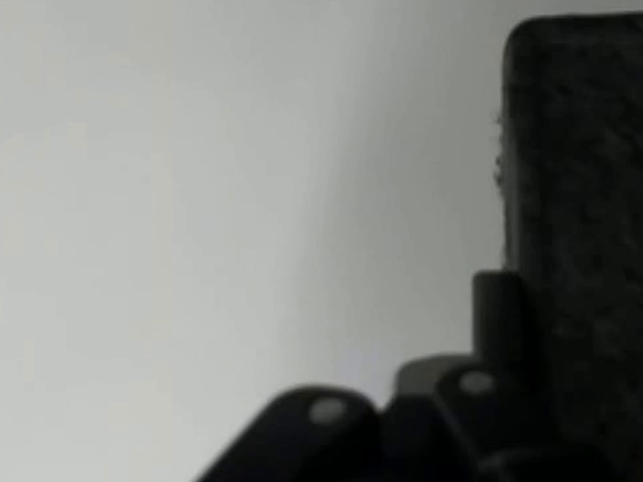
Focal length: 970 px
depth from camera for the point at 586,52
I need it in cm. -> 16.7 cm from the camera.
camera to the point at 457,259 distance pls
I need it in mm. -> Approximately 312 mm.
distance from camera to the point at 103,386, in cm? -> Roughly 30.2 cm from the viewpoint.
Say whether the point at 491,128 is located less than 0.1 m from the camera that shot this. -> no
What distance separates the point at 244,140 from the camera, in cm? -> About 32.4 cm from the camera.
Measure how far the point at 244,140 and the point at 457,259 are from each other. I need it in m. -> 0.080 m or so.
